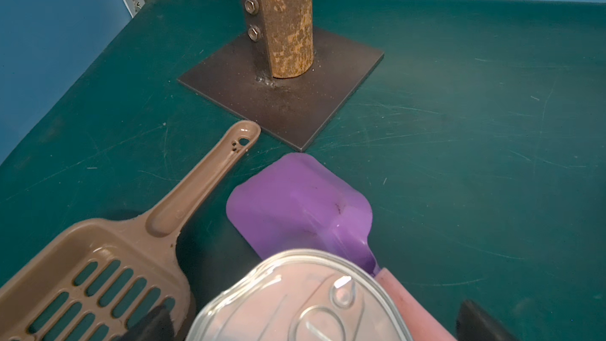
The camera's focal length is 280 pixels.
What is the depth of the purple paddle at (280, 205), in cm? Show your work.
Actual size ≈ 8.9 cm
Endpoints: (229, 198), (372, 219)
Size in pixels = √((372 − 229)² + (219 − 198)²) = 145 px
Depth = focal length × actual size / size in pixels = 280 × 8.9 / 145 = 17.2 cm
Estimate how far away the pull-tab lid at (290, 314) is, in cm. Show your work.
Actual size ≈ 6.4 cm
Endpoints: (198, 314), (399, 314)
Size in pixels = 399 − 198 = 201 px
Depth = focal length × actual size / size in pixels = 280 × 6.4 / 201 = 8.9 cm
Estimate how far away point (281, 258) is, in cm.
10.2
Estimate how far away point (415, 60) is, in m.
0.28
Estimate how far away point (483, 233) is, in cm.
17.4
